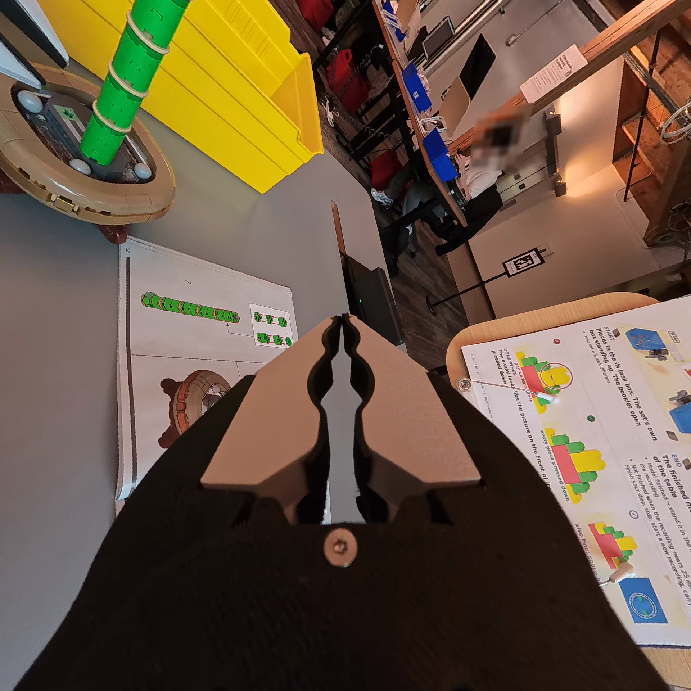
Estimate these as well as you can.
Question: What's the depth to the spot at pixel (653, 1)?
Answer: approximately 85.9 in

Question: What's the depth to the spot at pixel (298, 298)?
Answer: approximately 14.8 in

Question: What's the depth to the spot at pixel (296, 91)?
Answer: approximately 15.8 in

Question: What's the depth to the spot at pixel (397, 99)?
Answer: approximately 90.9 in

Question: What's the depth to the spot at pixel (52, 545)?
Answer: approximately 5.9 in

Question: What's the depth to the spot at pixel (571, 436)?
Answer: approximately 11.8 in

